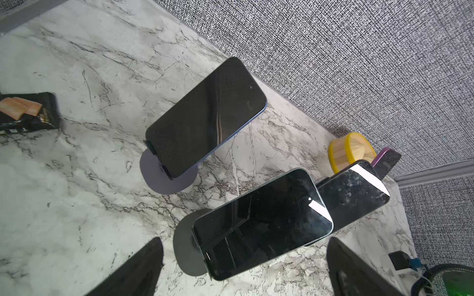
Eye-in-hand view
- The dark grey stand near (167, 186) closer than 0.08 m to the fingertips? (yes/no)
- no
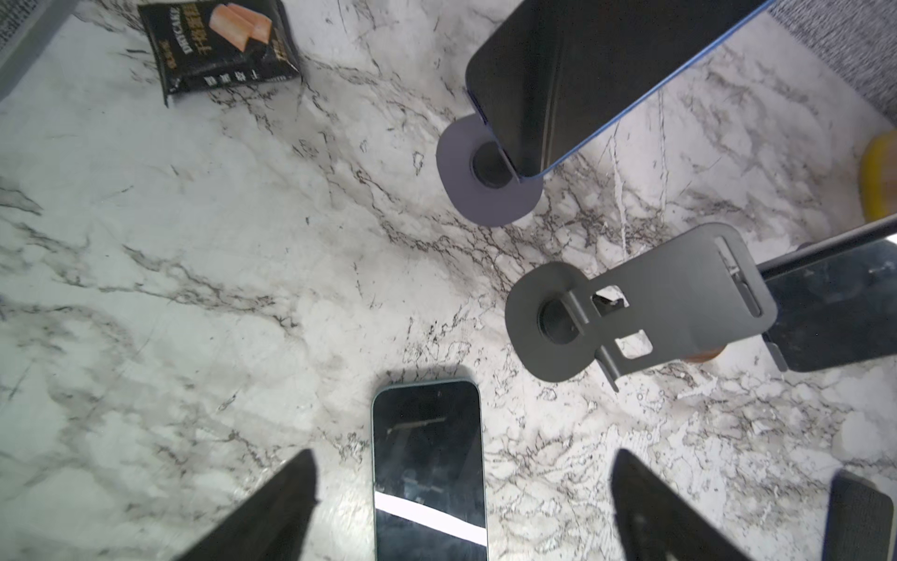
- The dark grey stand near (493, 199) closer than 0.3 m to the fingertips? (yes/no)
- yes
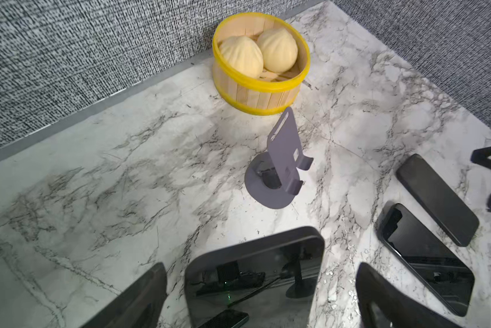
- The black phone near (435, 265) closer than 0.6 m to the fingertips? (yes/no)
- yes
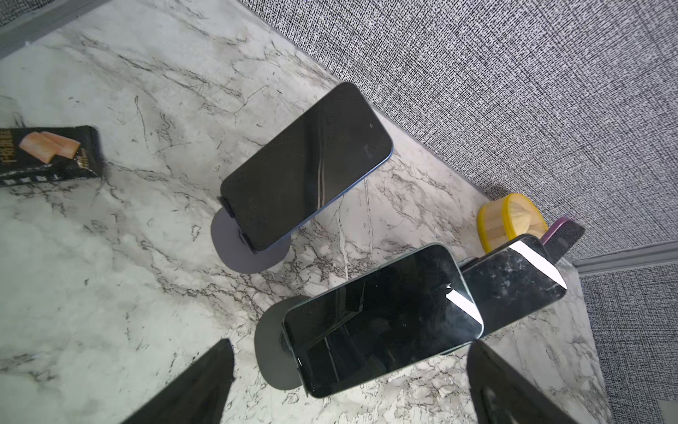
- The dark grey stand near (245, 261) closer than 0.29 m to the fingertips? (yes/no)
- yes
